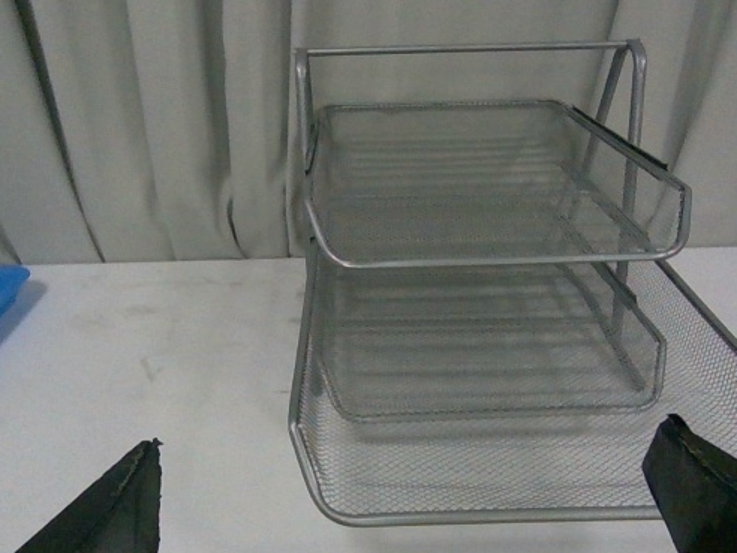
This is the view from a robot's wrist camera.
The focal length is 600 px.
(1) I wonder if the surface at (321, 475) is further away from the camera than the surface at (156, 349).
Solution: Nope.
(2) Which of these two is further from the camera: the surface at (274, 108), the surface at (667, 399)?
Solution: My answer is the surface at (274, 108).
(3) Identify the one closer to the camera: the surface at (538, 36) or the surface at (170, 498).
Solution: That's the surface at (170, 498).
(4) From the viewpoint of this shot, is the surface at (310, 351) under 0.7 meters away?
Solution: Yep.
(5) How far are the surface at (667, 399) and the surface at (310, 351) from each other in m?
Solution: About 0.237 meters.
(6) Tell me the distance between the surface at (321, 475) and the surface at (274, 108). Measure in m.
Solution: Estimated: 0.427 meters.
